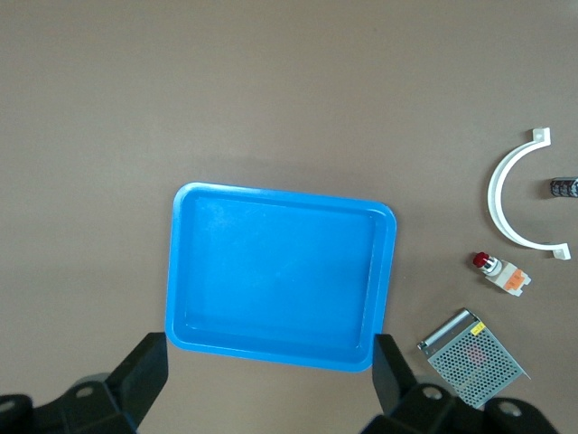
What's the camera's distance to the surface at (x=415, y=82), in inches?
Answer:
20.5in
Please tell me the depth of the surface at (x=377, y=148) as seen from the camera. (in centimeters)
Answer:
53.3cm
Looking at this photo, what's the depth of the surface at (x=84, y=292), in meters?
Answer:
0.576m
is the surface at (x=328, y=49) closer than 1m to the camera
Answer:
Yes
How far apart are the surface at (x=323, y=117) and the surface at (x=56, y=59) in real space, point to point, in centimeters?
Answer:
42.6cm
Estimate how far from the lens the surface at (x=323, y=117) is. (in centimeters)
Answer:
53.2cm
